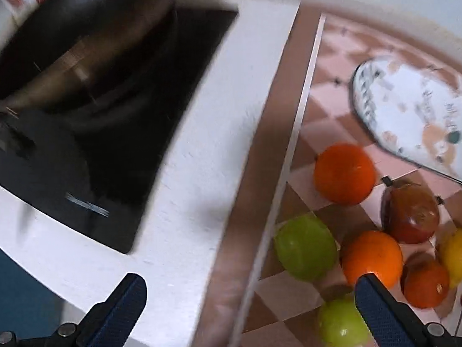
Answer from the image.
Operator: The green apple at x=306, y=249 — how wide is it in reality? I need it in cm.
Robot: 5.2cm
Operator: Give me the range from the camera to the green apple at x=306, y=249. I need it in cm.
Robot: 21.6cm
